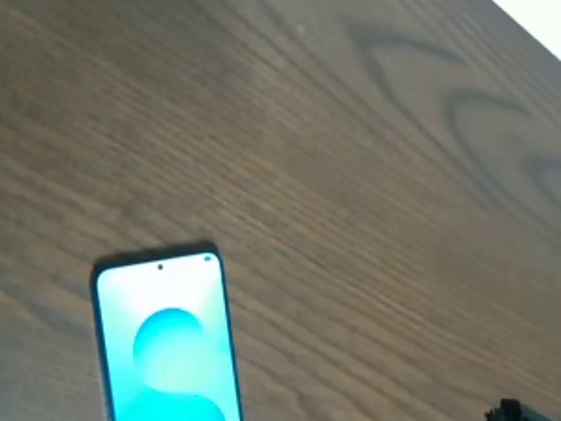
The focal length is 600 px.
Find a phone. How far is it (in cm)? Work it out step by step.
Position in the image: (159, 292)
Edges: (109, 408), (239, 391)
Apparent size = √((239 − 109)² + (408 − 391)²) = 131 px
Physical size ≈ 7.5 cm
Distance from the camera = focal length × physical size / apparent size = 600 × 7.5 / 131 = 34.4 cm
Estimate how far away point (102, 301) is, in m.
0.309
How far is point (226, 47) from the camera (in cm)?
35.8
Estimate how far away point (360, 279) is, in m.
0.399
